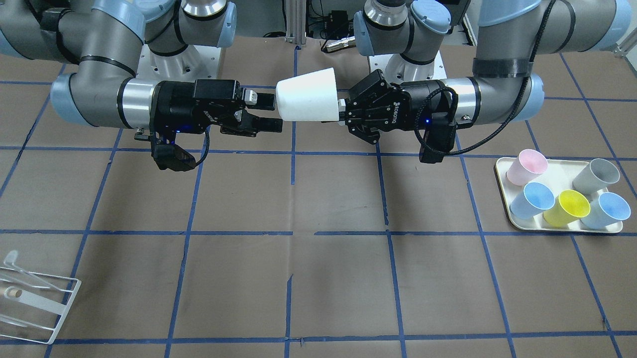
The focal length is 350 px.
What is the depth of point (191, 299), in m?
0.77
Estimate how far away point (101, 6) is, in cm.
51.1
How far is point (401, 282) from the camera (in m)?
0.80
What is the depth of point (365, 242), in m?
0.85
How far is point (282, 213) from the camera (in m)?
0.88
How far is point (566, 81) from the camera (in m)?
1.16
